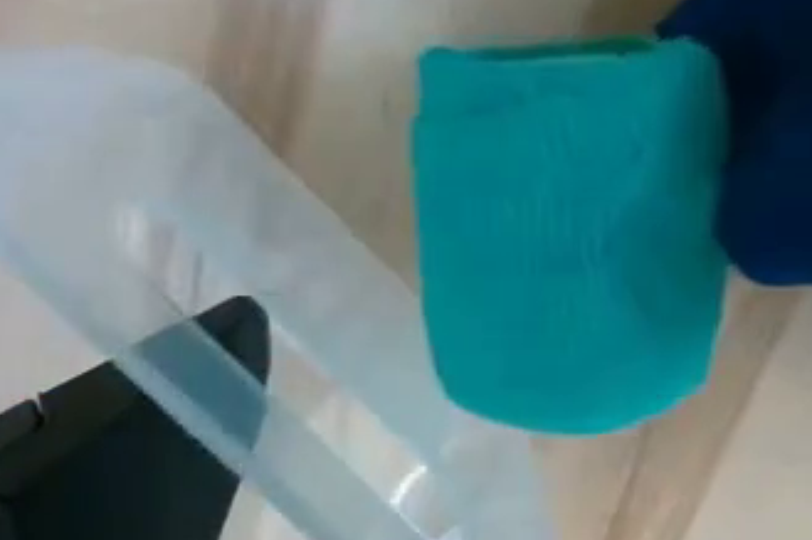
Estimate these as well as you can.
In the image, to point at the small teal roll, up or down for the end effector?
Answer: up
